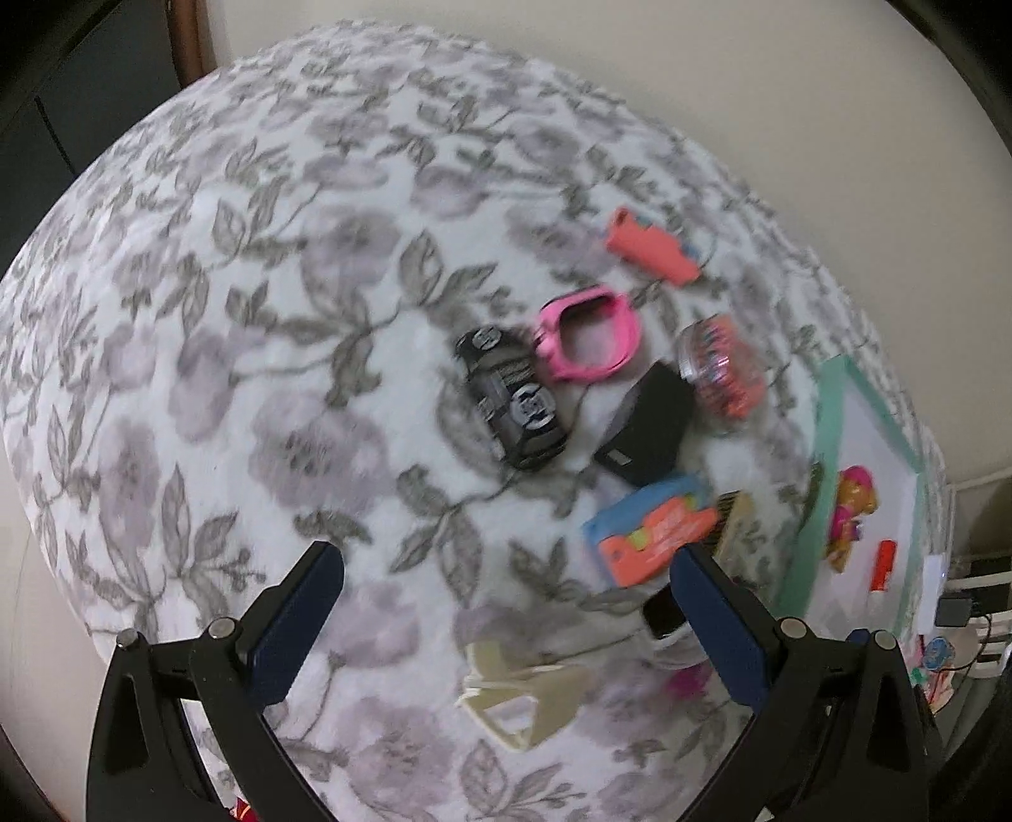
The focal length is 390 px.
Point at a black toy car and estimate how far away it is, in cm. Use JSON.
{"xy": [514, 403], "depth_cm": 16.7}
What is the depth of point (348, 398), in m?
0.179
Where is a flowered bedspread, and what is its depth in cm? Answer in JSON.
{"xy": [229, 324], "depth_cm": 17.4}
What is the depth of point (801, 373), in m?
0.253
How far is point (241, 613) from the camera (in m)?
0.143
